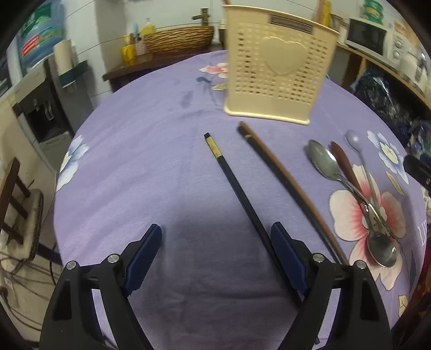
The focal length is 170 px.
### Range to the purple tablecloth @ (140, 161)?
168 millimetres

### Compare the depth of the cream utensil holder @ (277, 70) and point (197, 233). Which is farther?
The cream utensil holder @ (277, 70)

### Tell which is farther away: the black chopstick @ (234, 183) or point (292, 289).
The black chopstick @ (234, 183)

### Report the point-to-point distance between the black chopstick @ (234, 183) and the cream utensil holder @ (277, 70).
147 millimetres

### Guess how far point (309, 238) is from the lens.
118 millimetres

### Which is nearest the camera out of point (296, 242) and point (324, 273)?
Point (324, 273)

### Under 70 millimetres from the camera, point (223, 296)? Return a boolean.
False

